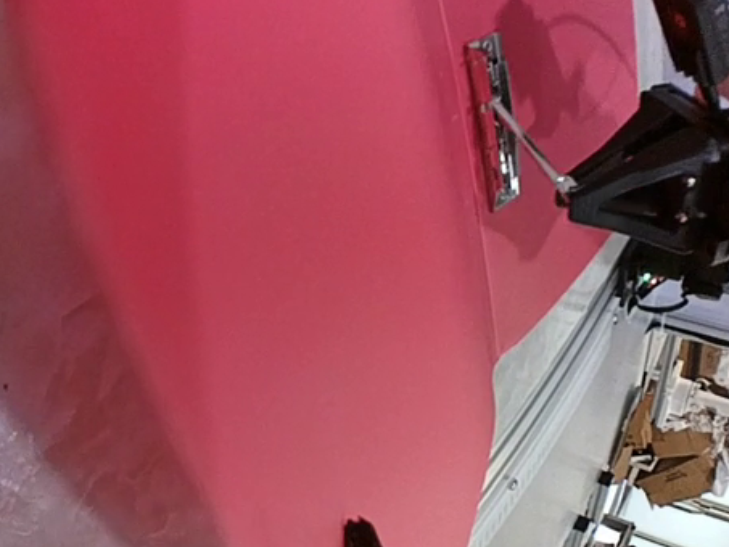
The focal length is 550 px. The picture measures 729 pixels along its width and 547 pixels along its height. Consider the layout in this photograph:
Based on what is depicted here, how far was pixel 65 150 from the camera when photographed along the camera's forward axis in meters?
0.122

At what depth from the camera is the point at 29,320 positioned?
12.4 cm

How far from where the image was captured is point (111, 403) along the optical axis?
147 millimetres

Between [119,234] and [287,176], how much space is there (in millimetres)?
63

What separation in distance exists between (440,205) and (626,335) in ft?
1.990

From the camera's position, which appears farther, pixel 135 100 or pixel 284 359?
pixel 284 359

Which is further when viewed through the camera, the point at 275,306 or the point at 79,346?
the point at 275,306

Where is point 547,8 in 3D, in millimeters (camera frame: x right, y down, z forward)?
(120, -170, 313)

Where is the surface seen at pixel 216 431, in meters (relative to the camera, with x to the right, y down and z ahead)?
(-0.051, 0.056, 0.181)

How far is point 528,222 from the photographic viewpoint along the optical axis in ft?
1.154

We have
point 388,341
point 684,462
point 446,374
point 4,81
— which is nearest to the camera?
point 4,81

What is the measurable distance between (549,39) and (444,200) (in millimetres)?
152

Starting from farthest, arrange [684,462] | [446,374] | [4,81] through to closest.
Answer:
[684,462] > [446,374] > [4,81]

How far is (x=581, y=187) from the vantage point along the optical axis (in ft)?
0.802

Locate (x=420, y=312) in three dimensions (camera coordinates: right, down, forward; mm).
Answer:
(27, 19, 266)

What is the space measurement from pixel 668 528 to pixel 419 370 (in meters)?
5.000

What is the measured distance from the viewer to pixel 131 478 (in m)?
0.157

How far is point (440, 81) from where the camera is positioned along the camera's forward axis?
0.792 ft

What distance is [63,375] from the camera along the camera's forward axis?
13.4 centimetres

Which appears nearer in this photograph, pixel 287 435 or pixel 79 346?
pixel 79 346

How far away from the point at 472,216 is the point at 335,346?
0.371 feet

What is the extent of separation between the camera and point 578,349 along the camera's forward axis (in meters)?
0.528

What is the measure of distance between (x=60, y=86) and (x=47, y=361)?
0.072 metres
